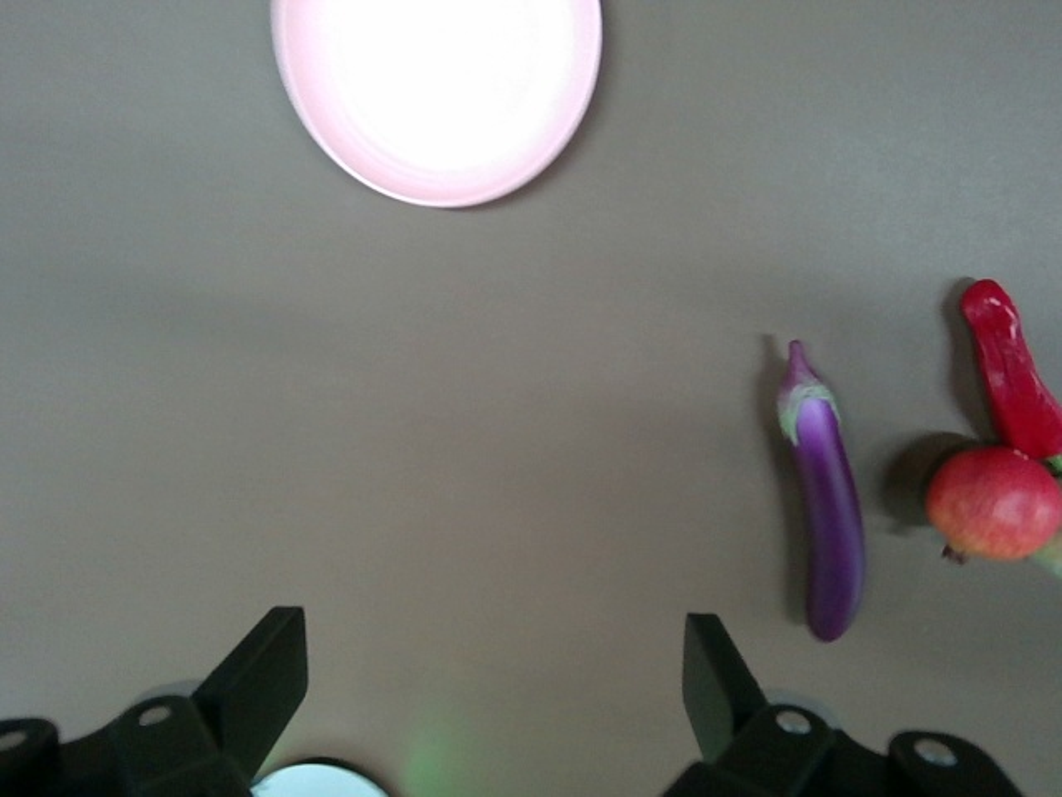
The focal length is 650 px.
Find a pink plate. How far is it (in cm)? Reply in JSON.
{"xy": [443, 100], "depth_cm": 41.2}
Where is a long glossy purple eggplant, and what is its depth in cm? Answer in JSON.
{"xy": [805, 399], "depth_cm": 43.1}
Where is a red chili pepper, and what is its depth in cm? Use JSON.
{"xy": [1026, 414], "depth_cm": 43.7}
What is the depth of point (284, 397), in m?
0.493
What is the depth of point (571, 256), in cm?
44.5
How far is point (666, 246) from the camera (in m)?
0.439
